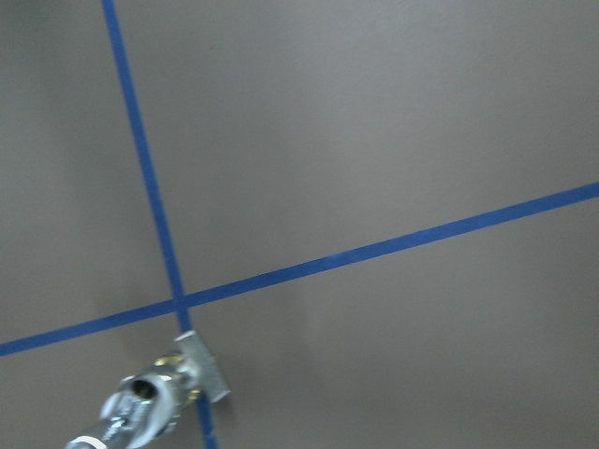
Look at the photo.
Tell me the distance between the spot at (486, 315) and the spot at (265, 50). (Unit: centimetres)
26.1

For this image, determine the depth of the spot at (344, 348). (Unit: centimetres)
32.3

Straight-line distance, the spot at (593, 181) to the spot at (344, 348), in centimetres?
21.7

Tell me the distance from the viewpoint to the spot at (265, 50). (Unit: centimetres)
33.8

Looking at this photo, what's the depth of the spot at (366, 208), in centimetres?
32.5

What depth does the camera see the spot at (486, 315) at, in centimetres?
31.4

